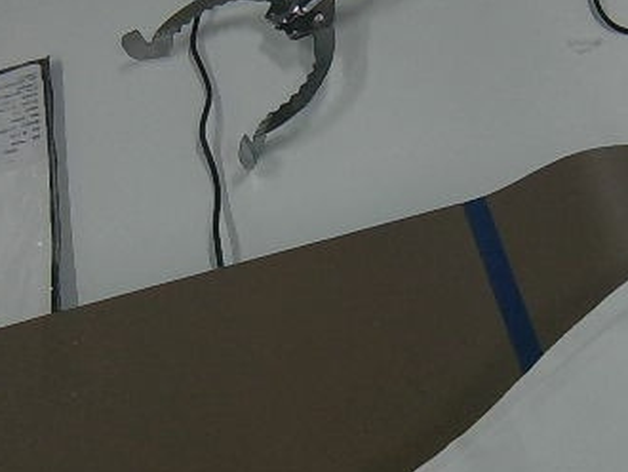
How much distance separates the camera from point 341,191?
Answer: From the lens, point 341,191 is about 53.6 centimetres away.
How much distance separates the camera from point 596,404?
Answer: From the lens, point 596,404 is about 31.6 centimetres away.
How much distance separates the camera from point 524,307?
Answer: From the lens, point 524,307 is about 34.6 centimetres away.
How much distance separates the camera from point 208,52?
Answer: From the lens, point 208,52 is about 62.8 centimetres away.
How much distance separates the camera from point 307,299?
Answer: From the lens, point 307,299 is about 37.0 centimetres away.
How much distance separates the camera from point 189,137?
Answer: From the lens, point 189,137 is about 58.7 centimetres away.
